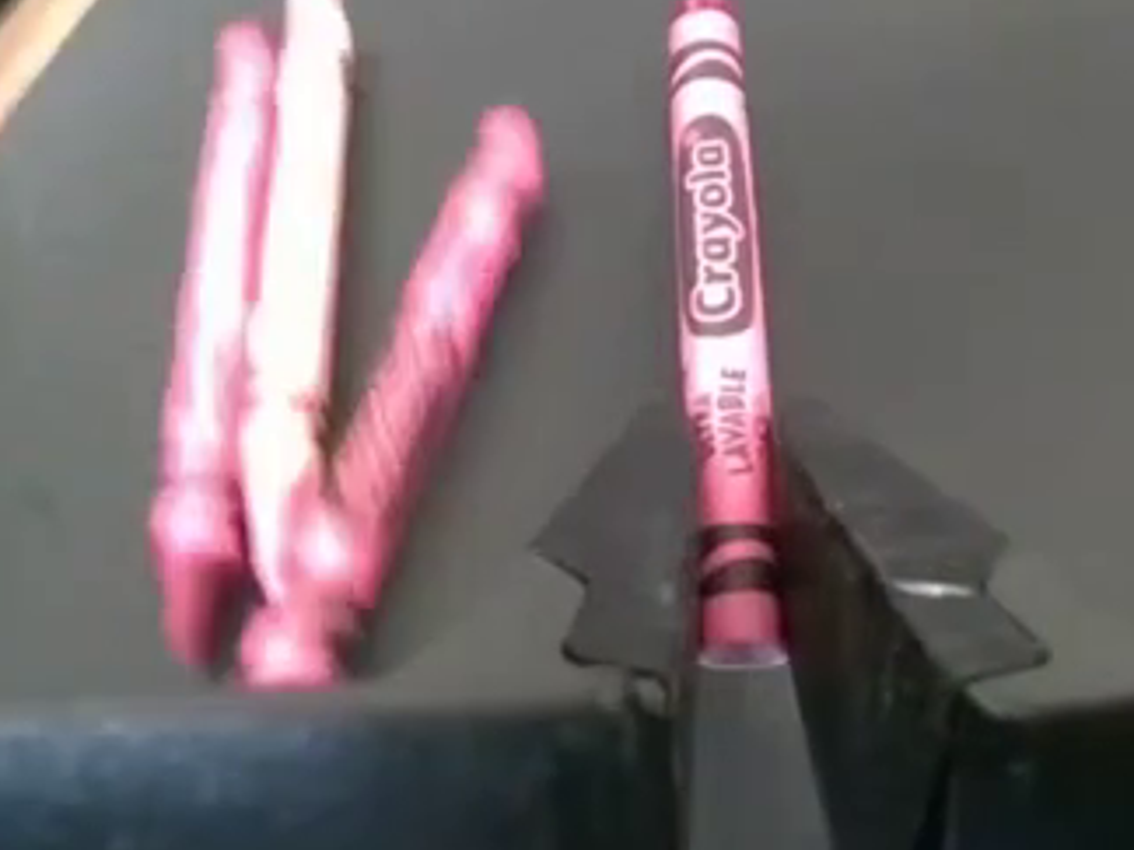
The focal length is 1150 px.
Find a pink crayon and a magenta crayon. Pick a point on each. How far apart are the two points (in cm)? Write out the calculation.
Pink crayon: pixel (404, 414), depth ≈ 13.3 cm
Magenta crayon: pixel (715, 180), depth ≈ 12.2 cm
Gap across the image ≈ 4.4 cm
Depth gap = 13.3 − 12.2 = 1.1 cm
Straight-line distance = √(gap across the image² + depth gap²) = √(4.4² + 1.1²) = 4.5 cm
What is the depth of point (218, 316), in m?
0.140
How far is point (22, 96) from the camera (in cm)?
17.8
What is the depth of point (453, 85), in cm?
17.8
